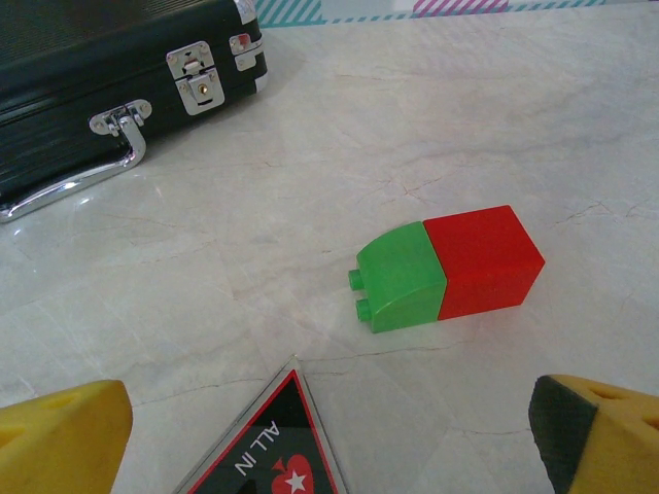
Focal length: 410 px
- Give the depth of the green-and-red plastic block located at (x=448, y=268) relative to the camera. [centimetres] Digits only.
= 15.5
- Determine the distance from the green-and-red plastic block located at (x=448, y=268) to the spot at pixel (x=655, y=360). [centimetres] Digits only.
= 9.1
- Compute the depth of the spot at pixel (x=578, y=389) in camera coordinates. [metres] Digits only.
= 0.080
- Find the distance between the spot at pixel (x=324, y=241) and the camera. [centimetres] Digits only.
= 21.0
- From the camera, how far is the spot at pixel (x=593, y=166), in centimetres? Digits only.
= 22.6
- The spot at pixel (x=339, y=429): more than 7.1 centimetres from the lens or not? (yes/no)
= Yes.
